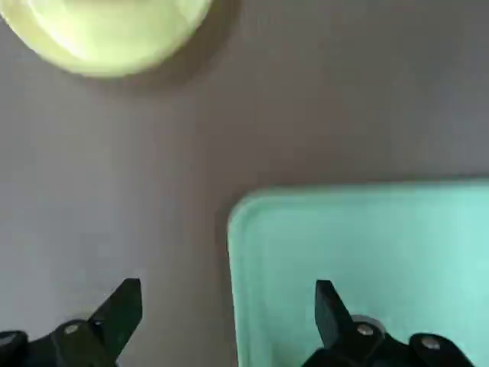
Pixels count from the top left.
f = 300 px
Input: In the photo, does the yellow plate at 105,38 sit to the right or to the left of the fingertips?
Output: left
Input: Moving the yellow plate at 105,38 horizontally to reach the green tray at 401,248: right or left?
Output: right
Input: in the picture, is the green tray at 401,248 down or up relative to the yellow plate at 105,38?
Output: down
